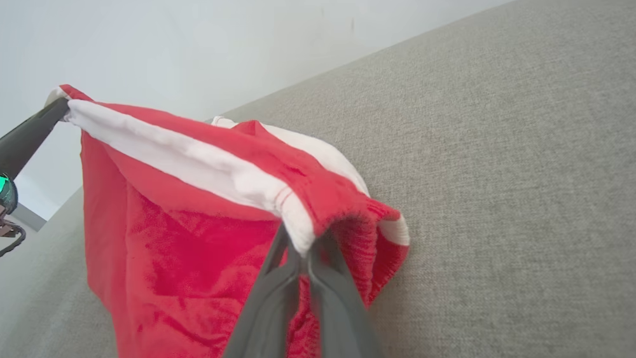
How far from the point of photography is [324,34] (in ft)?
1.735

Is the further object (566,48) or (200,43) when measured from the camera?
(200,43)

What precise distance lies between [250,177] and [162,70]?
2.008 feet

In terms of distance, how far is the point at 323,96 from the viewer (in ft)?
1.032

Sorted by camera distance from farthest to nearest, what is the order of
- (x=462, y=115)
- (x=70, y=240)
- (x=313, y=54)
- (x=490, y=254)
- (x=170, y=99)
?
(x=170, y=99)
(x=313, y=54)
(x=70, y=240)
(x=462, y=115)
(x=490, y=254)

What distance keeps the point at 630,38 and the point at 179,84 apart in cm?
65.7

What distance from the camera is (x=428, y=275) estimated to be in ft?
0.420

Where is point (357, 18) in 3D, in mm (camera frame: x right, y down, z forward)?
(60, -242, 505)

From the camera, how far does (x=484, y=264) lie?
0.121 metres

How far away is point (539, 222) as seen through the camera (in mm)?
123

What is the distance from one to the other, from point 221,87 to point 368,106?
0.456 meters

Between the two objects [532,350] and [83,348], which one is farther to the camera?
[83,348]

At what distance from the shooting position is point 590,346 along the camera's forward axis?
0.291ft

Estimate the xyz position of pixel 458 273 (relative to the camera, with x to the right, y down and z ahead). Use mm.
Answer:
(57, 38, 123)

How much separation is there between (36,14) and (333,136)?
730 millimetres

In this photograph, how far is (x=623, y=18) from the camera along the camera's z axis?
0.196 meters

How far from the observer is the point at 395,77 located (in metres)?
0.272

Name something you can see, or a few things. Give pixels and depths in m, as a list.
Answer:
- pale wall (162,16): 0.571 m
